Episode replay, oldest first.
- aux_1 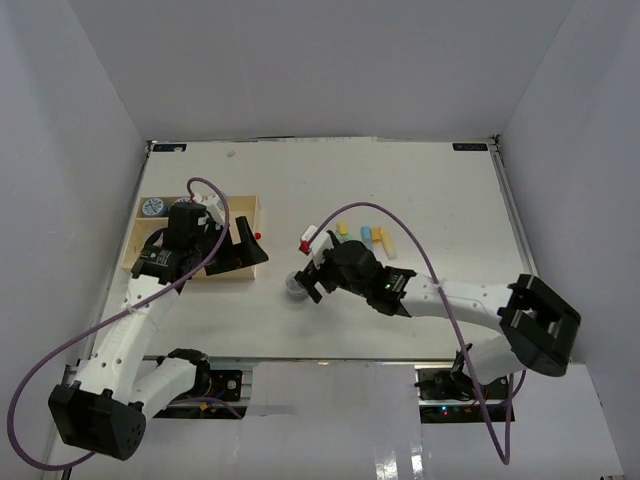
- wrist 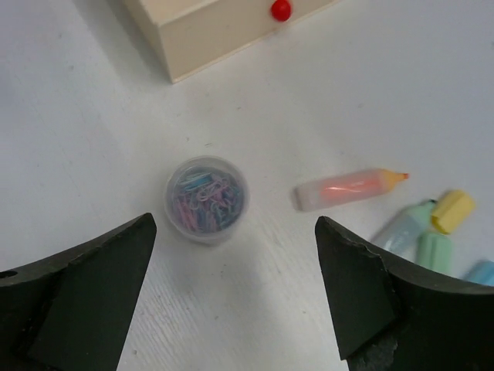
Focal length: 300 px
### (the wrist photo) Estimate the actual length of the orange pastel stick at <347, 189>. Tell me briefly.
Estimated 10.7 centimeters.

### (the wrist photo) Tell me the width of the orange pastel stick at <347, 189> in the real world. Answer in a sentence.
I'd estimate 2.5 centimeters.

